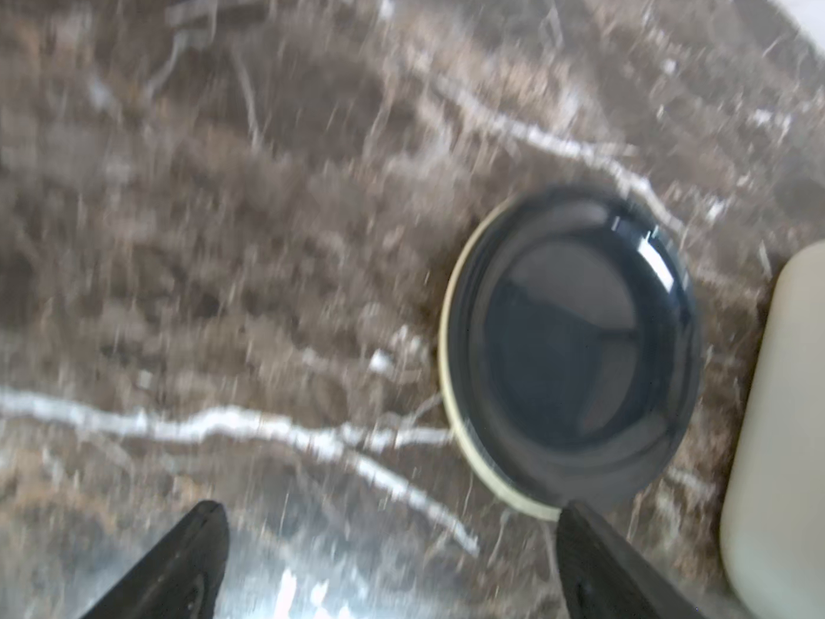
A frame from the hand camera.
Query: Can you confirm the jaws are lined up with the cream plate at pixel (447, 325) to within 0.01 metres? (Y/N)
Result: N
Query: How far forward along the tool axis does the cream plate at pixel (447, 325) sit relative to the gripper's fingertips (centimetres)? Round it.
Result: 9 centimetres
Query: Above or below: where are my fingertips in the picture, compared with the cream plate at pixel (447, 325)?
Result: below
